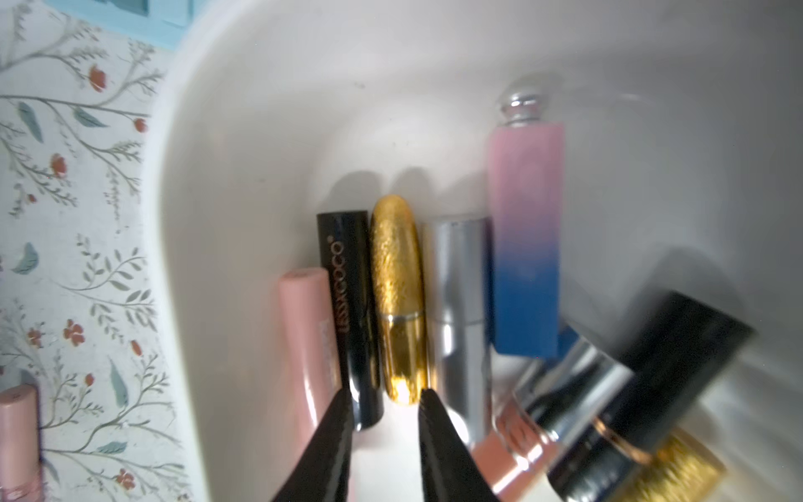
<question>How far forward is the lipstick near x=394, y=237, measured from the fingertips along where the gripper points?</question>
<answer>2.7 cm</answer>
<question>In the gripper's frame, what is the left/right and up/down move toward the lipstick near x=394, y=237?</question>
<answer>0.1 cm to the right, 4.6 cm up</answer>
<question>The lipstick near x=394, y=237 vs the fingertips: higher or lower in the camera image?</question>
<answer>higher</answer>
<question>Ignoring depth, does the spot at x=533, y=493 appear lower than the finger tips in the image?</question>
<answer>yes</answer>
